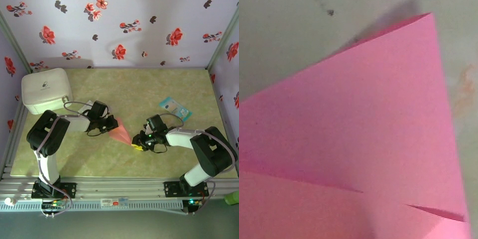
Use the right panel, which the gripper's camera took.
**Please compute the straight-line distance between the surface at (x=351, y=196) and the surface at (x=423, y=226).**
The segment joining the surface at (x=351, y=196) and the surface at (x=423, y=226) has a length of 2.8 centimeters.

**What's the distance from my viewpoint to the pink folds at (x=336, y=129)?**
The camera sees the pink folds at (x=336, y=129) at a depth of 7.8 centimeters.

**Please estimate how far the pink folds at (x=336, y=129) lies from the surface at (x=380, y=164).**
As the crow flies, the pink folds at (x=336, y=129) to the surface at (x=380, y=164) is 1.6 centimeters.

**Give me the range from the camera to the surface at (x=418, y=199).**
The camera sees the surface at (x=418, y=199) at a depth of 9.8 centimeters.

